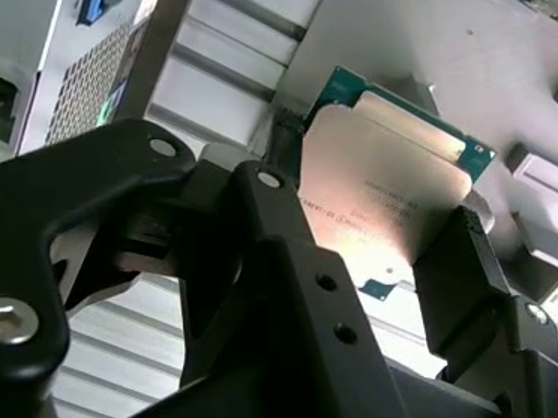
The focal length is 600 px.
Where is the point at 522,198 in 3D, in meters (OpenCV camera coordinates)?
(0.154, -0.007, 0.365)

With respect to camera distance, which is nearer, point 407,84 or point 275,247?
point 275,247

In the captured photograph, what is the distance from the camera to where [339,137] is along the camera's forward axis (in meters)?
0.140

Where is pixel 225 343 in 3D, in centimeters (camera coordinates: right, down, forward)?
(-0.8, 2.2, 9.5)

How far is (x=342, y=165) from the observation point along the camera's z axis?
0.468 ft

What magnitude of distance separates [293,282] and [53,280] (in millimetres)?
31

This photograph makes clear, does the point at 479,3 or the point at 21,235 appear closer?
the point at 21,235

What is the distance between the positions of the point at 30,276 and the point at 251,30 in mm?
281

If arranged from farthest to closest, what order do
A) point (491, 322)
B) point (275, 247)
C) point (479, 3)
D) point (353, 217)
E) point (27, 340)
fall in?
point (479, 3), point (353, 217), point (491, 322), point (275, 247), point (27, 340)

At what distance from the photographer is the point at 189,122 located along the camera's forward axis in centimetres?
36.2

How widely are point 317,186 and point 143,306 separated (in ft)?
1.045

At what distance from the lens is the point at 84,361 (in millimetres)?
467

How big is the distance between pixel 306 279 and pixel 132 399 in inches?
17.41

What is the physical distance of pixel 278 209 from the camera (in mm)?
104

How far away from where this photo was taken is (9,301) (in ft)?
0.225

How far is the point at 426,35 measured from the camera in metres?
0.321

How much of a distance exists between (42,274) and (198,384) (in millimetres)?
23

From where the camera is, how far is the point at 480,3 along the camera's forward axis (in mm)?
310

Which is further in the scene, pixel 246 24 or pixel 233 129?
pixel 233 129

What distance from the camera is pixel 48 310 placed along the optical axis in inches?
2.74

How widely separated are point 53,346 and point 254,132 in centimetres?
30.3

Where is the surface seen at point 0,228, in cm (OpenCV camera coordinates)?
(-3.6, 0.3, 7.8)

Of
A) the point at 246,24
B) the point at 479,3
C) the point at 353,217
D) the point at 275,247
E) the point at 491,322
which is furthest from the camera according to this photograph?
the point at 246,24
